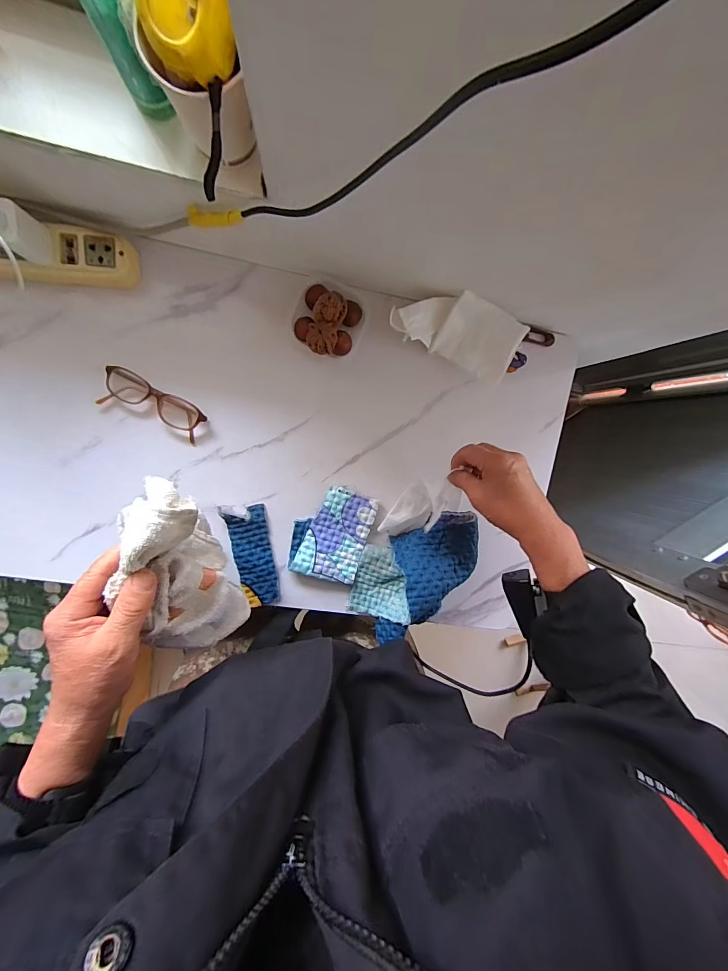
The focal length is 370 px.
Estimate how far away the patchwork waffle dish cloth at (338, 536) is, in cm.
51.9
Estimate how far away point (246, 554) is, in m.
0.51
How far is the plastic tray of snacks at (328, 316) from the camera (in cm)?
46.4
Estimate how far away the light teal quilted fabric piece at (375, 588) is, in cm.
51.2
